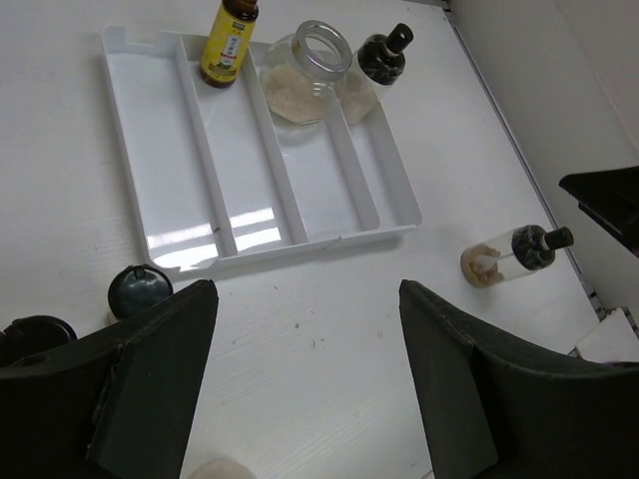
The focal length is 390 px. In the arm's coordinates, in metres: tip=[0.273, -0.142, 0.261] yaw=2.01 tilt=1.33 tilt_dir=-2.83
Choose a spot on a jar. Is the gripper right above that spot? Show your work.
Jar: at (301, 75)
Where the gripper would land: (190, 361)
Error right in the image ≈ 0.063 m
Error up in the image ≈ 0.295 m
Image right, in the arm's axes = (cos(yaw), sin(yaw)) = (cos(2.01), sin(2.01)) = (-0.425, 0.905)
Image up, in the arm's axes = (-sin(yaw), cos(yaw)) = (-0.905, -0.425)
Move = error right × image right + error up × image up = 0.063 × (-0.425, 0.905) + 0.295 × (-0.905, -0.425) = (-0.294, -0.068) m
New position = tip + move = (0.273, -0.142) + (-0.294, -0.068) = (-0.021, -0.210) m
Length of the move = √((-0.294)² + (-0.068)²) = 0.302 m
Lined up (within 0.02 m)? 0.302 ≥ 0.02, so no
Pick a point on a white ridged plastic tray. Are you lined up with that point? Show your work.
White ridged plastic tray: at (234, 187)
Where the gripper would land: (190, 361)
Error right in the image ≈ 0.022 m
Error up in the image ≈ 0.188 m
Image right, in the arm's axes = (cos(yaw), sin(yaw)) = (cos(2.01), sin(2.01)) = (-0.425, 0.905)
Image up, in the arm's axes = (-sin(yaw), cos(yaw)) = (-0.905, -0.425)
Move = error right × image right + error up × image up = 0.022 × (-0.425, 0.905) + 0.188 × (-0.905, -0.425) = (-0.179, -0.060) m
New position = tip + move = (0.273, -0.142) + (-0.179, -0.060) = (0.094, -0.202) m
Length of the move = √((-0.179)² + (-0.060)²) = 0.189 m
Lined up (within 0.02 m)? 0.189 ≥ 0.02, so no
